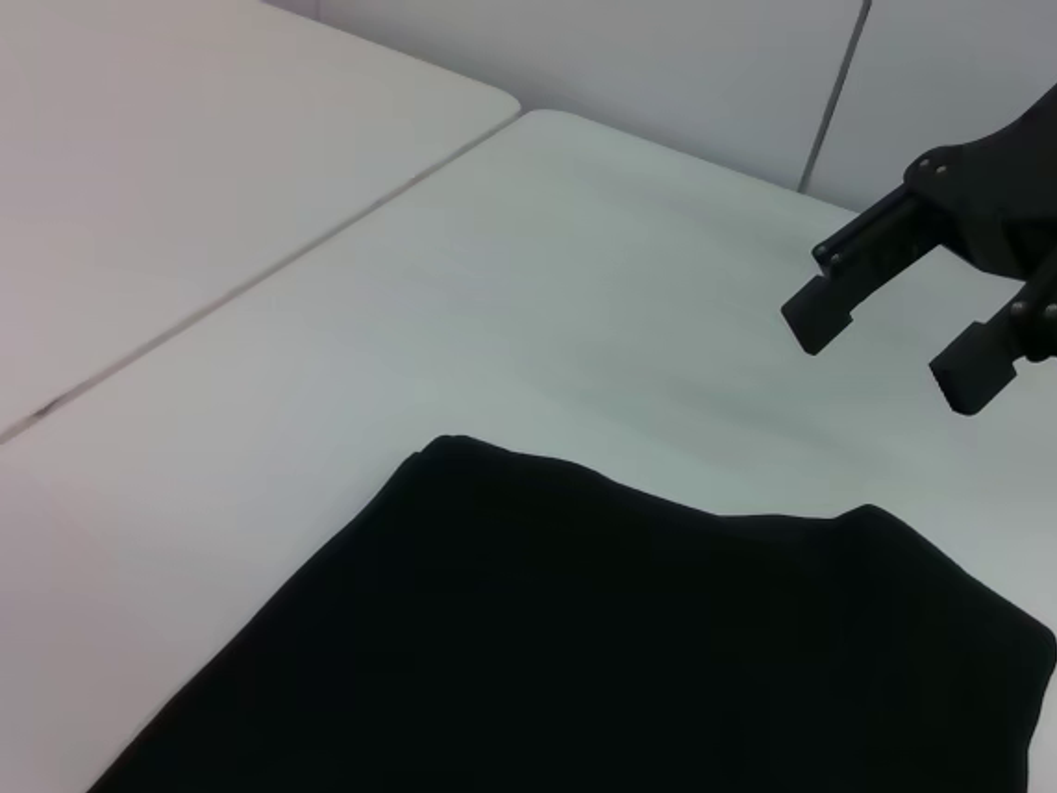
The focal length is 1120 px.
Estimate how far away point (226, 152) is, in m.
0.639
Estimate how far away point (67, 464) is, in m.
0.411
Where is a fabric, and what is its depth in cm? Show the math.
Position in the image: (545, 675)
Endpoints: (210, 664), (1054, 664)
Span in the image = 1054 - 210 = 844 px
True span ≈ 30.1 cm
Depth = focal length * true span / span in the image = 1120 * 30.1 / 844 = 39.9 cm
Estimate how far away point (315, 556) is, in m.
0.394
